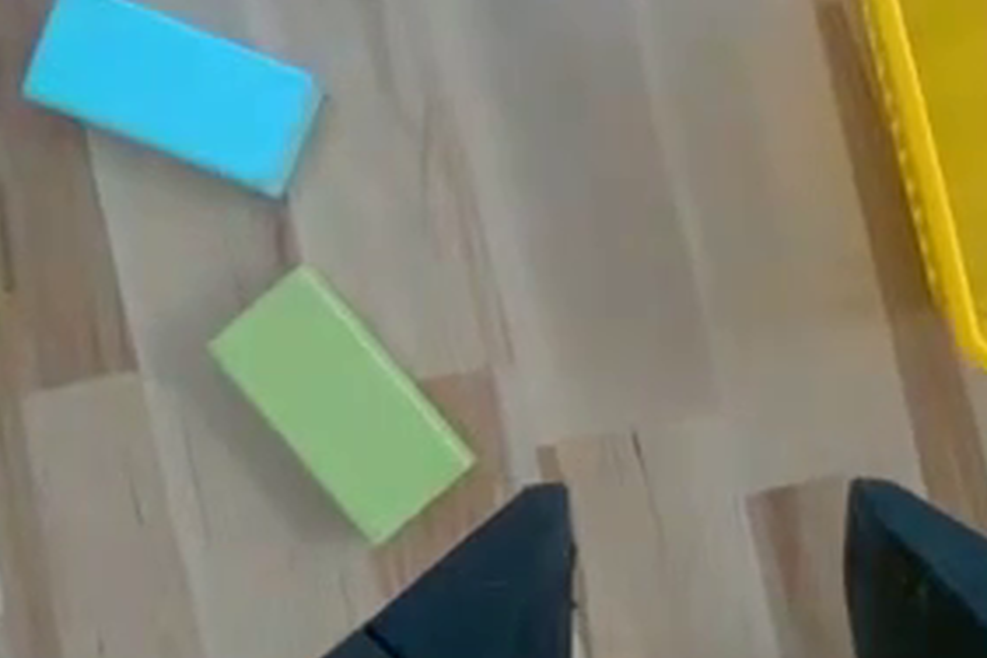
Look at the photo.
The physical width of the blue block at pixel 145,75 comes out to 2.8 centimetres.
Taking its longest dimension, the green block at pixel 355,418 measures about 5.9 centimetres.
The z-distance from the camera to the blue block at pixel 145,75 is 25.9 centimetres.
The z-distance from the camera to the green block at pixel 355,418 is 26.0 centimetres.
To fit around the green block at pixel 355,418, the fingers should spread 2.9 centimetres.
